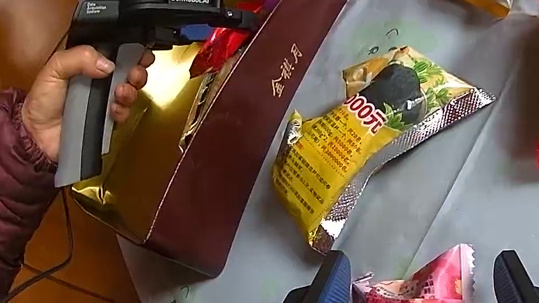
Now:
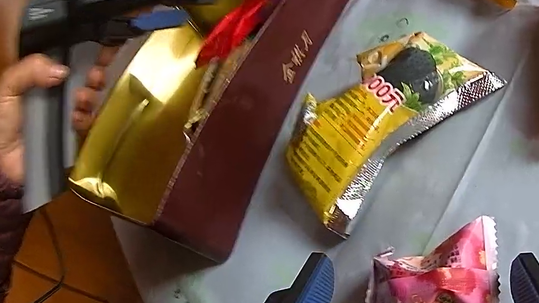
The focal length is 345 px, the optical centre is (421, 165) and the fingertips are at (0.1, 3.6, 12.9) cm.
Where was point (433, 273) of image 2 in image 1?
out of view
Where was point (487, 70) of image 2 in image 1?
[474, 87]
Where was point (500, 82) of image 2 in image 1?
[487, 98]
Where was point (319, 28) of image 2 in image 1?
[311, 38]
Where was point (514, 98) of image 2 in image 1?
[502, 114]
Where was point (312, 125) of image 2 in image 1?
[295, 147]
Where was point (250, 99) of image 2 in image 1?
[241, 114]
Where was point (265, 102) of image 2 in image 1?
[256, 117]
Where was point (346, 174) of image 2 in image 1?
[329, 195]
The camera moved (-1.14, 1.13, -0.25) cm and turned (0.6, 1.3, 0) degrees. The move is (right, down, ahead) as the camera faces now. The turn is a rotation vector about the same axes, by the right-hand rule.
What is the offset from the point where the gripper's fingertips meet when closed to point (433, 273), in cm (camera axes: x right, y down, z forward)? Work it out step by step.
Match in image 1: out of view, so can't triangulate
Depth ≈ 11.5 cm
Right of the camera = (x − centre x) × depth ÷ focal length = (433 − 421) × 11.5 ÷ 345 = 0.4 cm
Down from the camera = (y − centre y) × depth ÷ focal length = (273 − 165) × 11.5 ÷ 345 = 3.6 cm
From the fingertips = (right, down, depth) − fingertips = (0.4, 3.6, 11.5) − (0.1, 3.6, 12.9) = (0.3, 0.0, -1.4) cm
Between the fingers? yes
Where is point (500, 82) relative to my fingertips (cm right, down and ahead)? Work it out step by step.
Match in image 1: (487, 98)
Lens distortion: small
Without the rotation = (487, 98) rotated by (-0.6, -1.3, 0) degrees = (479, 102)
Parallax in x = 479 − 500 = -21 px
Pixels from centre = 479 − 421 = 58 px
Depth = (focal length × move right − pixels from centre × move ahead) ÷ parallax = (345 × (-1.14) − 58 × (-0.25)) ÷ (-21) = (-393.3 − (-14.5)) ÷ (-21) = -378.8 ÷ (-21) = 18.0 cm
Right of the camera ≈ 4.3 cm
Down from the camera ≈ -4.5 cm
From the fingertips = (right, down, depth) − fingertips = (4.3, -4.5, 18.0) − (0.1, 3.6, 12.9) = (4.2, -8.1, 5.1) cm
Between the fingers? no
